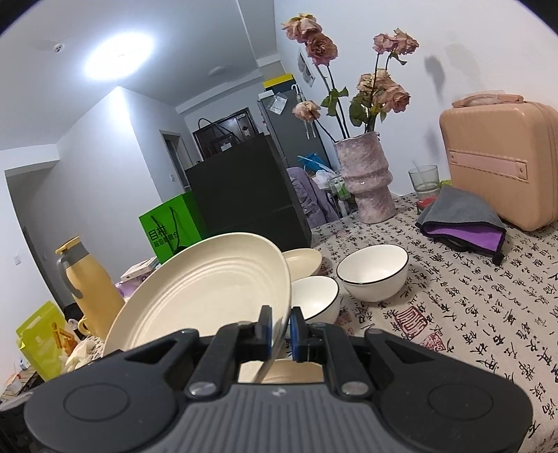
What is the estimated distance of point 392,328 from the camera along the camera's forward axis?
0.32 m

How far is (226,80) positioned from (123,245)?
134.49 inches

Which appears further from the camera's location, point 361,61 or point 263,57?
point 263,57

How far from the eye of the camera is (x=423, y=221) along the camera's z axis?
472 mm

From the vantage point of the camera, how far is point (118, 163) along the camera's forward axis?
2644 mm

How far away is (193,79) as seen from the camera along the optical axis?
334.8cm

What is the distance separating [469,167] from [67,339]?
3.971 feet

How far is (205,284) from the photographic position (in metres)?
0.22

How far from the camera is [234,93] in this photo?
14.298 feet

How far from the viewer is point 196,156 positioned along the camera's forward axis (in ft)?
15.21

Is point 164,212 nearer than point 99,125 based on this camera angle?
Yes

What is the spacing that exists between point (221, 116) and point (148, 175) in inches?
101.79

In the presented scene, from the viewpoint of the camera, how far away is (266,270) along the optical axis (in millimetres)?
190

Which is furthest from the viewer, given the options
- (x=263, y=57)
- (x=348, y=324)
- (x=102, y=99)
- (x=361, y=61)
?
(x=263, y=57)

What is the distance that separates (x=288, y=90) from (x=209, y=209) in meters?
2.91

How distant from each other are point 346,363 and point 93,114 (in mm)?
3880

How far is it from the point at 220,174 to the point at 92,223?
129.72 inches

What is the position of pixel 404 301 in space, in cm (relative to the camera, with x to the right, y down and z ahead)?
(19.2, 7.6, 36.4)

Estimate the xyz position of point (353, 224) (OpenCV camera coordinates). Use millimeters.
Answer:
(218, -80, 750)

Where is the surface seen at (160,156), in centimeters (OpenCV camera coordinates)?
(-164.0, -130.9, 312.8)

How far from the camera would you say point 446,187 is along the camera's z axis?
0.49 meters

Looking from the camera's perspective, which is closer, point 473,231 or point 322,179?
point 473,231

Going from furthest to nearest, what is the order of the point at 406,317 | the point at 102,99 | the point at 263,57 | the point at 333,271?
the point at 263,57
the point at 102,99
the point at 333,271
the point at 406,317
